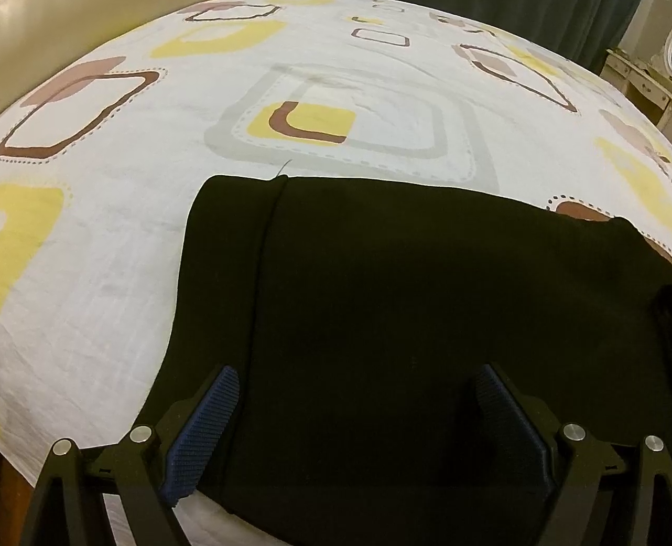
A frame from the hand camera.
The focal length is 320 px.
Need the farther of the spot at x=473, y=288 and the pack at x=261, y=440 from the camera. I can't tell, because I don't see any pack.
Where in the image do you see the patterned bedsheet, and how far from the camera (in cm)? x=92, y=242, 15.9 centimeters
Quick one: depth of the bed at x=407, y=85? Around 32.7 centimeters
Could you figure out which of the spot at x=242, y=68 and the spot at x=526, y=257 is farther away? The spot at x=242, y=68
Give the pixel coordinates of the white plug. I can't tell, because I don't see any white plug.
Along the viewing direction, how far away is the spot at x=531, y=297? Around 13.4 centimeters
